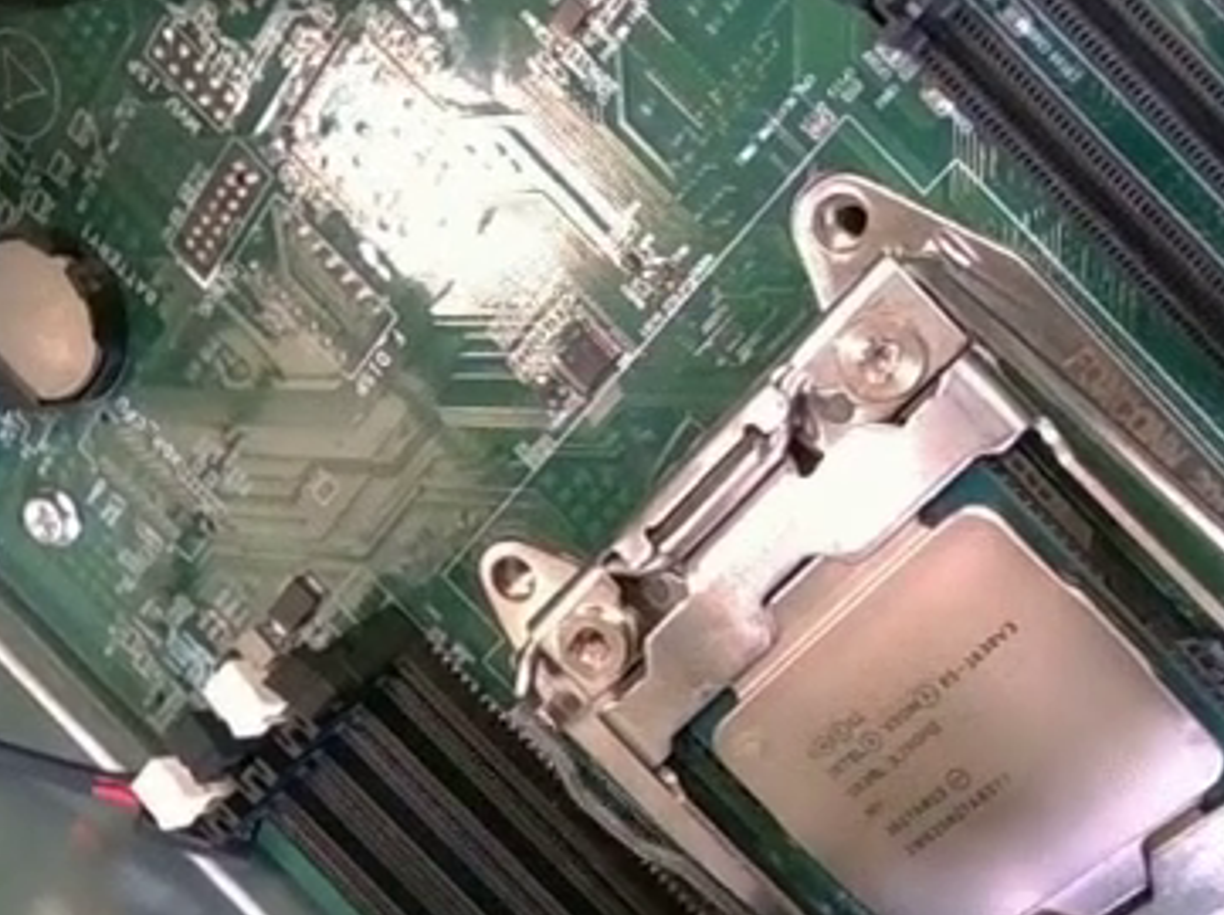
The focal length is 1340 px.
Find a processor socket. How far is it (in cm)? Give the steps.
Pixel: (951, 730)
Opposite edges: (813, 593), (1094, 873)
Apparent size = √((1094 - 813)² + (873 - 593)²) = 397 px
Actual size ≈ 4.3 cm
Depth = focal length × actual size / apparent size = 1340 × 4.3 / 397 = 14.5 cm
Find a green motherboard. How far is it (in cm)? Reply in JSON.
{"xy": [432, 211], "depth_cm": 15.0}
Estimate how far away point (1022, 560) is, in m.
0.13
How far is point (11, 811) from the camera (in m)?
0.17
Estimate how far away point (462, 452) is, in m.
0.16
